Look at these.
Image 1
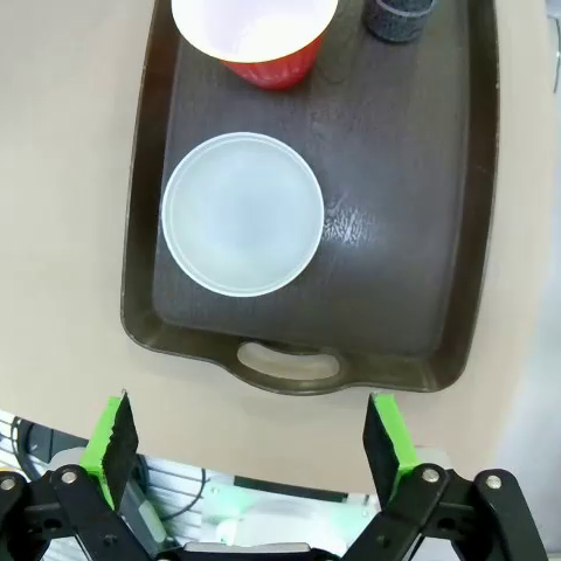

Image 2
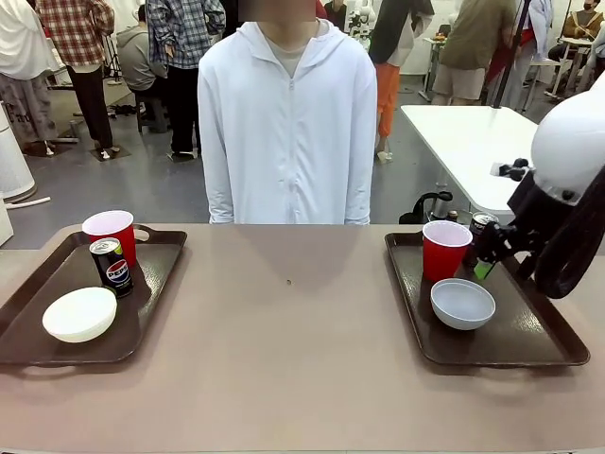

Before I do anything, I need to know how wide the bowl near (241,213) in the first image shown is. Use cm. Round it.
12 cm
